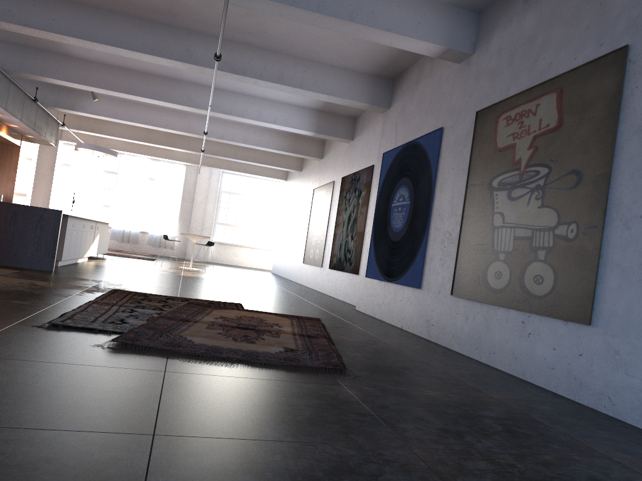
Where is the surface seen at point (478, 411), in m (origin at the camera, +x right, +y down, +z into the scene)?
(0.82, 0.97, 3.40)

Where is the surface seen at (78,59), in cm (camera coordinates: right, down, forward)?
(-515, -373, 1074)

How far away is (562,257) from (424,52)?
136 inches

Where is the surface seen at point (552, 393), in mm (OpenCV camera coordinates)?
(1626, 1103, 4338)

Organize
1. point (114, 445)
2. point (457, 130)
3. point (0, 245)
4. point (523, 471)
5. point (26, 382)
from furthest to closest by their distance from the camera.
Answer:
point (0, 245) → point (457, 130) → point (26, 382) → point (523, 471) → point (114, 445)

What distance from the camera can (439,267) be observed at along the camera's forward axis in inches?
264

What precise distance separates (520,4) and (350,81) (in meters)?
3.89

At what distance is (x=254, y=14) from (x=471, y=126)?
3.44 m

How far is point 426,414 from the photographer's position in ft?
10.3

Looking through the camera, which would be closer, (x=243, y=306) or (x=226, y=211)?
(x=243, y=306)

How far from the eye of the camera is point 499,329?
5.27m

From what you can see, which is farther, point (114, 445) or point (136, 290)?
point (136, 290)

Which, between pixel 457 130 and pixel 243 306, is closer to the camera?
pixel 457 130

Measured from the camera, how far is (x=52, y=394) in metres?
2.54

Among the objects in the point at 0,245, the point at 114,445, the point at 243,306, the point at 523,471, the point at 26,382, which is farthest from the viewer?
the point at 0,245

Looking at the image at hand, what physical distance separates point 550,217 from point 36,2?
7.69m

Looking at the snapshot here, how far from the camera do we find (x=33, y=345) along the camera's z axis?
11.3ft

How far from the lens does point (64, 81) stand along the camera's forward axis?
10710mm

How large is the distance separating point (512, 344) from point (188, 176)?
19331 mm

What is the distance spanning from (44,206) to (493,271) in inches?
679

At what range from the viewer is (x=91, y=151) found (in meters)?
14.1

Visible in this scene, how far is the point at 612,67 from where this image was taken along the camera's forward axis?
4.27 meters

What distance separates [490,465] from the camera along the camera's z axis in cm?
243
